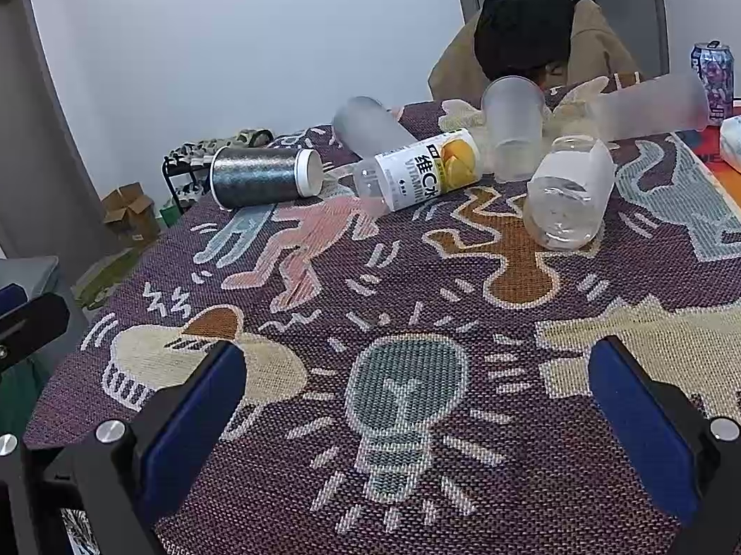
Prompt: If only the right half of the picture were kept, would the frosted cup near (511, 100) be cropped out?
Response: no

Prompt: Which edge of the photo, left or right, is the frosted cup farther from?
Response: left

